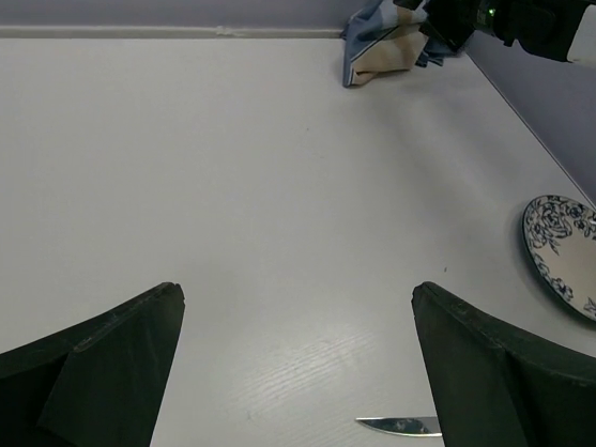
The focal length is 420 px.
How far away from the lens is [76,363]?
85 mm

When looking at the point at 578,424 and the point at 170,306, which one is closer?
the point at 578,424

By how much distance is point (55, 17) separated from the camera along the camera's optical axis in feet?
1.814

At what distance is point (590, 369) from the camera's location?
0.213 feet

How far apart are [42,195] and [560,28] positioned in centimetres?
54.5

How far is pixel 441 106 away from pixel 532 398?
71.2cm

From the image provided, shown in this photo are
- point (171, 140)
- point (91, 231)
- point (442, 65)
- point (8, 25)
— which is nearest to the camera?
point (91, 231)

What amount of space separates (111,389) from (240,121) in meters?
0.478

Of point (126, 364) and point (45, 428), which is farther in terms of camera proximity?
point (126, 364)

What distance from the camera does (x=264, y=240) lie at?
0.455 meters

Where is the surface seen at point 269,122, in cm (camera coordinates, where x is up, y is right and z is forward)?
(13.3, -3.8, 55.9)

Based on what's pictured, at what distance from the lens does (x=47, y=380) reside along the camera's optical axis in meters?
0.075

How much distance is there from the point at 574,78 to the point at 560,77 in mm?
25

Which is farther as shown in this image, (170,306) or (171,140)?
(171,140)

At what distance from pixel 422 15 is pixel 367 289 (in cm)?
48.4

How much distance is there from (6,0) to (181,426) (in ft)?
1.736

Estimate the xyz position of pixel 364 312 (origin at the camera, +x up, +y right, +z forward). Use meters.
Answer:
(-0.096, 0.072, 0.445)

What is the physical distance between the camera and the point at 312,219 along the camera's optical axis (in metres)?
0.490

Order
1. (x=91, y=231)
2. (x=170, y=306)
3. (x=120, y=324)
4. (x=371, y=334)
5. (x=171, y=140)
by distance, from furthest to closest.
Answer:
(x=171, y=140), (x=371, y=334), (x=91, y=231), (x=170, y=306), (x=120, y=324)

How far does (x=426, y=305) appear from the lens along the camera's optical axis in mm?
131

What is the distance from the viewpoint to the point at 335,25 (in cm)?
74.7

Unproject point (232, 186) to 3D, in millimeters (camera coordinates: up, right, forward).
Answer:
(41, -74, 480)

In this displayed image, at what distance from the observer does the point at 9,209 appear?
394 millimetres
